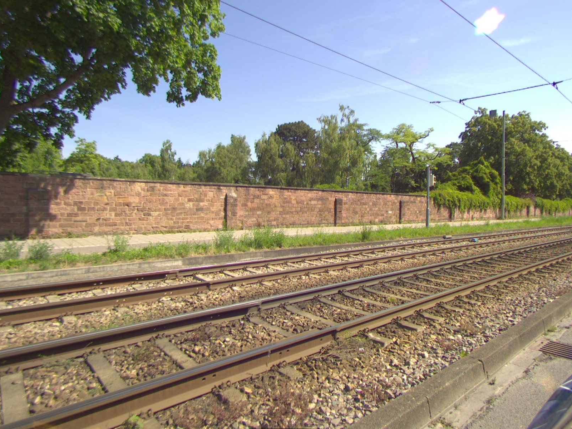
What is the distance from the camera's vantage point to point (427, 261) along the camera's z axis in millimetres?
9768

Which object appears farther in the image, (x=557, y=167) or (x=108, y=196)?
(x=557, y=167)

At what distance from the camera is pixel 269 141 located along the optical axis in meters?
52.8

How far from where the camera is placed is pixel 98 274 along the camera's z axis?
7191mm

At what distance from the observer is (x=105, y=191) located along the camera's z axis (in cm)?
1277

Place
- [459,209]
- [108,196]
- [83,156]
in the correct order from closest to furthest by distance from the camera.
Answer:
[108,196] < [459,209] < [83,156]

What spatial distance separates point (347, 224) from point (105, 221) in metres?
13.3

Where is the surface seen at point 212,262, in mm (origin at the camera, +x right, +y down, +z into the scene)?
(-1848, 1176, 8957)

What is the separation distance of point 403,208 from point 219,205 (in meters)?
15.0

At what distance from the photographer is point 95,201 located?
41.2 ft

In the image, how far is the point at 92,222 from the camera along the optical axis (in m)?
12.5

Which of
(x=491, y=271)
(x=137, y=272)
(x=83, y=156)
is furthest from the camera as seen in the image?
(x=83, y=156)

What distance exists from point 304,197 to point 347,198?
3554 millimetres

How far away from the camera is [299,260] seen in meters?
9.86

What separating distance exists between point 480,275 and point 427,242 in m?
6.51

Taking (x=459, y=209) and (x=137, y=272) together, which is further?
(x=459, y=209)

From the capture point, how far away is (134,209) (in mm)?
13457

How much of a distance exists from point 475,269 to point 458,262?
0.66 metres

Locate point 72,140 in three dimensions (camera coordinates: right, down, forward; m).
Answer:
(-39.52, -13.19, 65.39)

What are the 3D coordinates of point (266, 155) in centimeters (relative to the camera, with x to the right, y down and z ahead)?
(-288, -856, 5347)

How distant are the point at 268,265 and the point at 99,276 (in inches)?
151

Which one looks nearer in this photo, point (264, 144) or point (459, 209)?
point (459, 209)

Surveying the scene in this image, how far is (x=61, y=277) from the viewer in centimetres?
676
